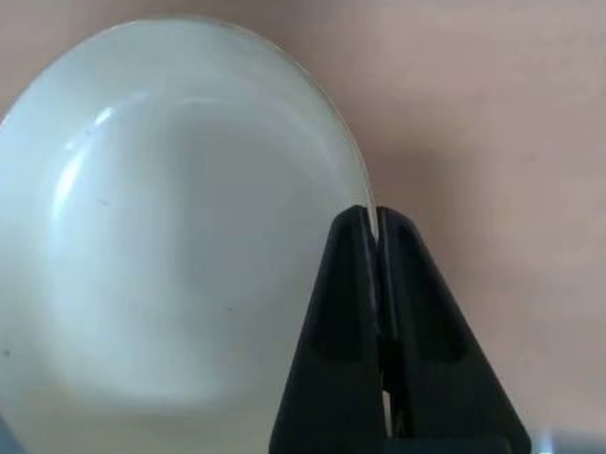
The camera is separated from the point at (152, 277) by 17 cm.
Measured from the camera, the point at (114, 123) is 17 cm away.
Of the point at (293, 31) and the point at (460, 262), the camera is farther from the point at (293, 31).
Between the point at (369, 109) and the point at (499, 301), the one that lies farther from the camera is the point at (369, 109).
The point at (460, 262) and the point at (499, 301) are 2 cm apart.
